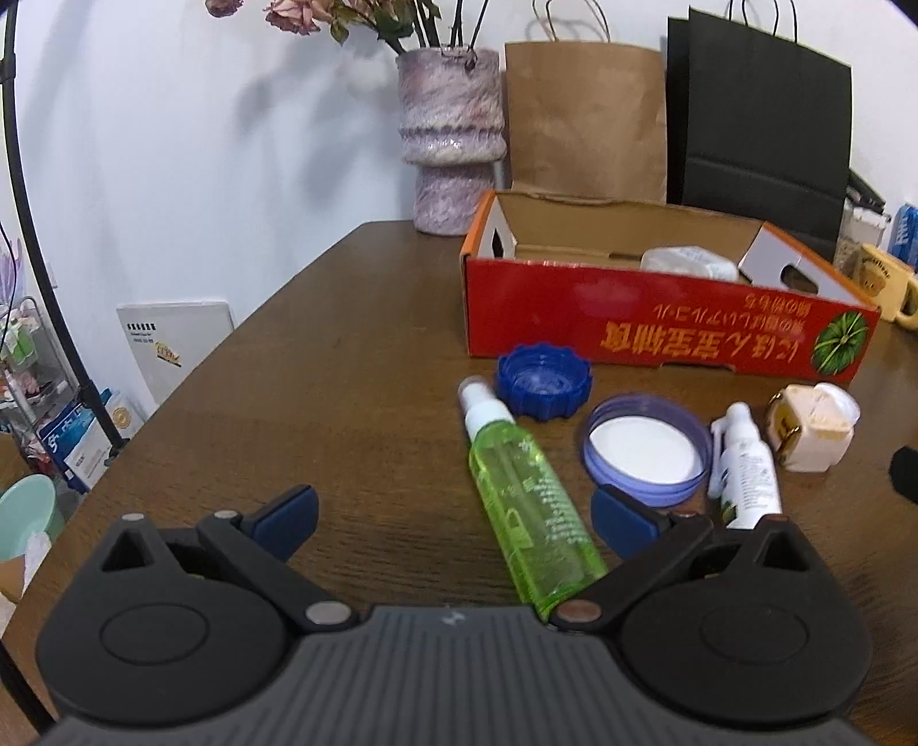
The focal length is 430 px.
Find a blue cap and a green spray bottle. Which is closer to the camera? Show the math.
Blue cap: pixel (544, 380), depth ≈ 23.8 cm
Green spray bottle: pixel (525, 493), depth ≈ 15.2 cm
Compare the depths: 15.2 < 23.8
Closer: green spray bottle
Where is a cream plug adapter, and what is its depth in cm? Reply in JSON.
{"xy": [811, 435], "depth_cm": 16.7}
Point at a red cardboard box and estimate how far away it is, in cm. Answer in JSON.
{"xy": [659, 321], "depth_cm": 24.5}
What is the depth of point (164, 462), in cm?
21.2
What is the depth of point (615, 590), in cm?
6.5
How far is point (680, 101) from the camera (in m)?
0.38
